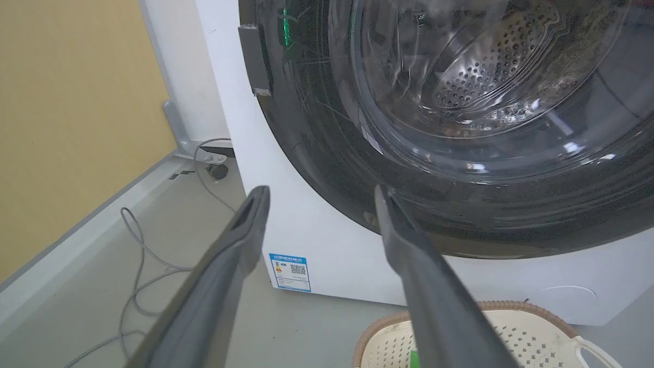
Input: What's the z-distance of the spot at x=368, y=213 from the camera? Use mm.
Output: 337 millimeters.
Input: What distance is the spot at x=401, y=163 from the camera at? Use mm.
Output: 329 millimeters.
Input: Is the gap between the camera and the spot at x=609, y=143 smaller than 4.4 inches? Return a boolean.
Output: False
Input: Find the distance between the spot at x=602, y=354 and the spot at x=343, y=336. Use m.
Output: 0.367 meters.
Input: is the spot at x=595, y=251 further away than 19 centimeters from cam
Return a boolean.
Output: True
